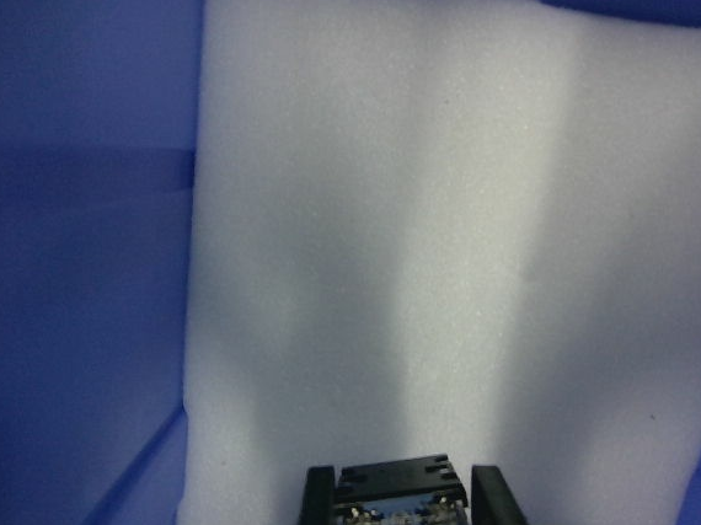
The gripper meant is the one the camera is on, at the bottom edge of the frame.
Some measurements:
Horizontal alignment with the blue bin at column 75, row 307 requires moving which way, left or right?
Left
Tell me whether the hand should shift up or down, as the wrist camera sees it, to point at the blue bin at column 75, row 307.
Up
